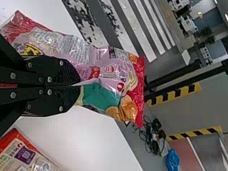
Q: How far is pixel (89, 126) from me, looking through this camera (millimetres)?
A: 482 millimetres
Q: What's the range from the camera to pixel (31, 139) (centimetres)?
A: 34.8 centimetres
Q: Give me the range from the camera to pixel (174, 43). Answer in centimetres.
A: 558.6 centimetres
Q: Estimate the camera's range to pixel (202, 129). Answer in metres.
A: 1.996 metres
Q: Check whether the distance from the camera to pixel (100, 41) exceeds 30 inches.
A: Yes
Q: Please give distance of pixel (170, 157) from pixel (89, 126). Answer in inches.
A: 80.7 inches
